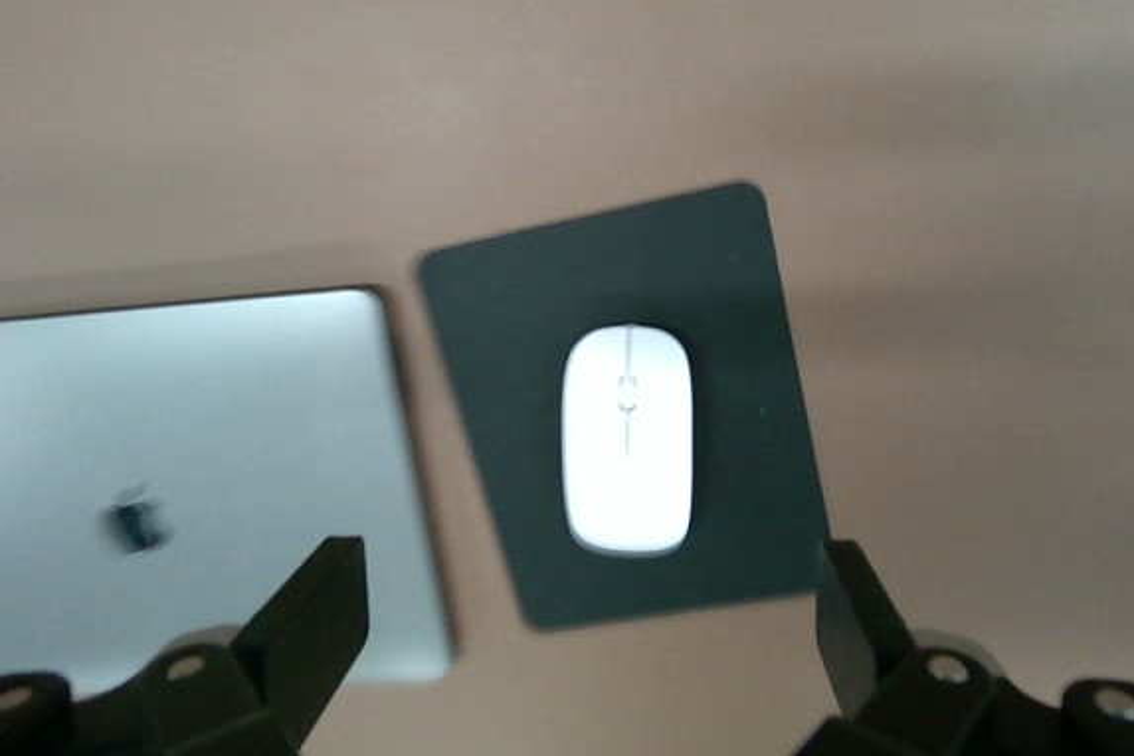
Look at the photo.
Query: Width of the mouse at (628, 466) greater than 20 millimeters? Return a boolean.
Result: true
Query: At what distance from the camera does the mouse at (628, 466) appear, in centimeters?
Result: 35 centimeters
